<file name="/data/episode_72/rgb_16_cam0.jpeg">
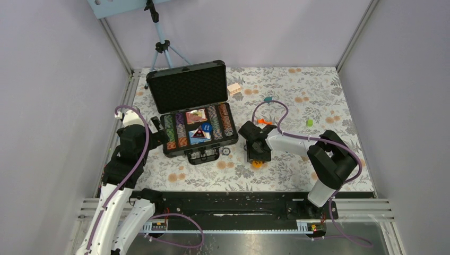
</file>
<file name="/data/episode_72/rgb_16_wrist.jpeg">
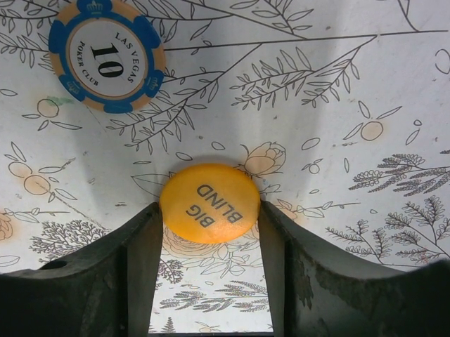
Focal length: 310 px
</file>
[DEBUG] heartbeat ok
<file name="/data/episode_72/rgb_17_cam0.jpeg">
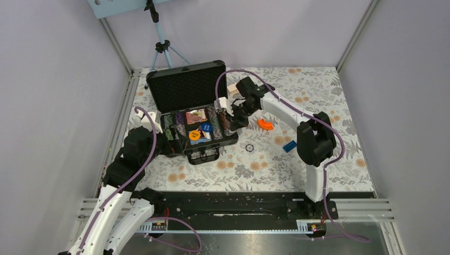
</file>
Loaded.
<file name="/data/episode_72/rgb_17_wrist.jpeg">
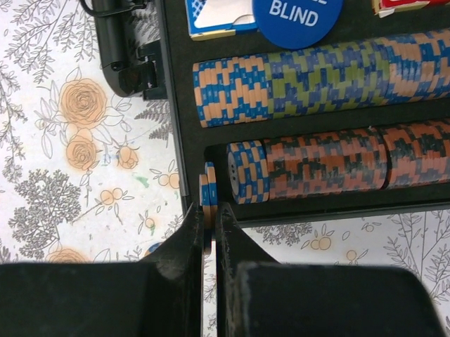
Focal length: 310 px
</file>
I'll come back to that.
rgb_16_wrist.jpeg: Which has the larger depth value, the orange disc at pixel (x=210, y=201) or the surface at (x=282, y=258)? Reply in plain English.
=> It's the orange disc at pixel (x=210, y=201).
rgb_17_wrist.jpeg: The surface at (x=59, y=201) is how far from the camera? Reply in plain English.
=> Maybe 0.254 m.
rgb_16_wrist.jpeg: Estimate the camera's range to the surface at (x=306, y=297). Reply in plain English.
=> Roughly 0.071 m.
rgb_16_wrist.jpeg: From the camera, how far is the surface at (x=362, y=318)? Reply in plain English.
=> About 0.051 m from the camera.
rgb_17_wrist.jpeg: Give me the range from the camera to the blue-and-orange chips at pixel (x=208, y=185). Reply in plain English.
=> It's 0.137 m away.
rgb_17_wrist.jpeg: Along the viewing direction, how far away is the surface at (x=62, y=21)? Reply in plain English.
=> Somewhere near 0.236 m.
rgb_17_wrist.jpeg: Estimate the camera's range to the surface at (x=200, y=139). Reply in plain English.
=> Looks like 0.190 m.
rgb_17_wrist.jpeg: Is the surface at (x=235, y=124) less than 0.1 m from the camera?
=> nope
